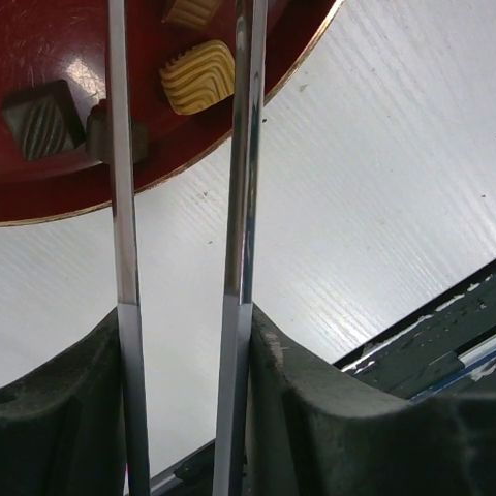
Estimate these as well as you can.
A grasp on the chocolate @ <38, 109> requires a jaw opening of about 3 cm.
